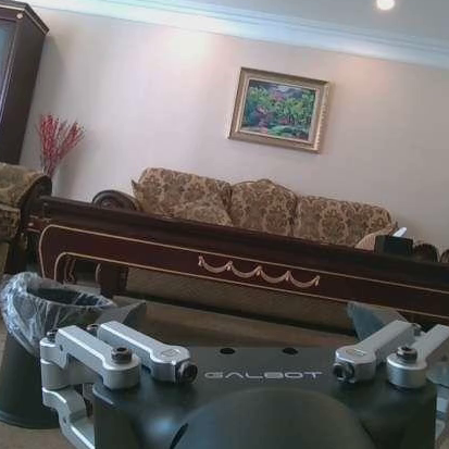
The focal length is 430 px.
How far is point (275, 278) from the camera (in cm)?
158.6
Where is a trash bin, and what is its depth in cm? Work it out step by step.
Position in the image: (35, 304)
Edges: (14, 424), (60, 285)
Span in the image = √((60 − 14)² + (424 − 285)²) = 146 px
Physical span ≈ 33.4 cm
Distance from the camera = focal length × physical span ÷ span in the image = 430 × 33.4 ÷ 146 = 98.4 cm
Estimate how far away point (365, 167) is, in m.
3.714
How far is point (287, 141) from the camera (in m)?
3.736
